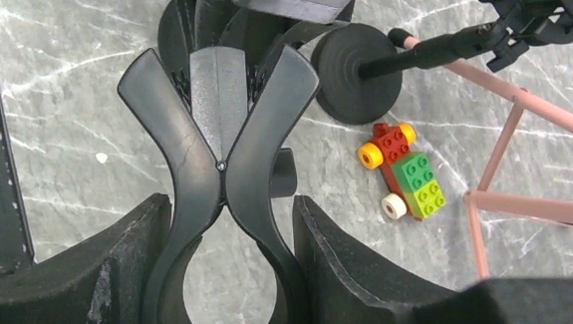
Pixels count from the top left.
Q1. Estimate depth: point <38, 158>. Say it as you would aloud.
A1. Fourteen inches.

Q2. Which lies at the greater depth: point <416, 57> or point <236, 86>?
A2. Point <416, 57>.

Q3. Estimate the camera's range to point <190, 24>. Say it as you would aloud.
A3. Ten inches.

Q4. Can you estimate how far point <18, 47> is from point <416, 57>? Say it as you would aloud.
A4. Fourteen inches.

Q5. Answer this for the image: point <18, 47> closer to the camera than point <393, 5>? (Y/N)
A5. Y.

